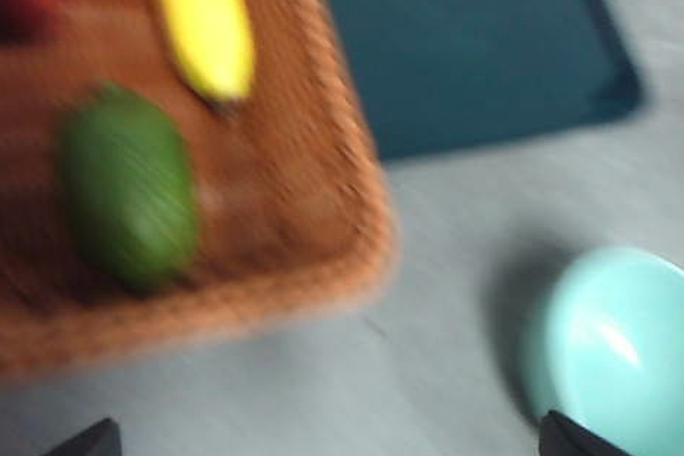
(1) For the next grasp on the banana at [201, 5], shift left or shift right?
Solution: Left
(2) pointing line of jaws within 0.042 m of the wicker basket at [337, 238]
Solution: Yes
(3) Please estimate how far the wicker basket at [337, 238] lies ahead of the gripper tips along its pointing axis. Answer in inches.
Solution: About 7.1 in
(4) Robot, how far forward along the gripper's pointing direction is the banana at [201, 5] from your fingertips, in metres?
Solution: About 0.230 m
